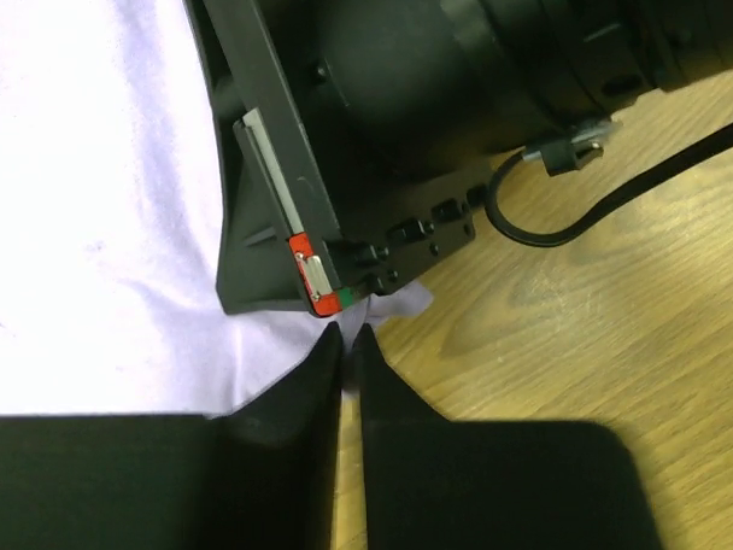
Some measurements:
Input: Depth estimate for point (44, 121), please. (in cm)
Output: 19.3 cm
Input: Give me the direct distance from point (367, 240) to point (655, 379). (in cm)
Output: 15.8 cm
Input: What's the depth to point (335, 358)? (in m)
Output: 0.114 m
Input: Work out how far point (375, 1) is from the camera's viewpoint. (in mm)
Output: 79 mm
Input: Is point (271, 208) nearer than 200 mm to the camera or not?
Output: yes
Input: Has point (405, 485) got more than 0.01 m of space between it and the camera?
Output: yes
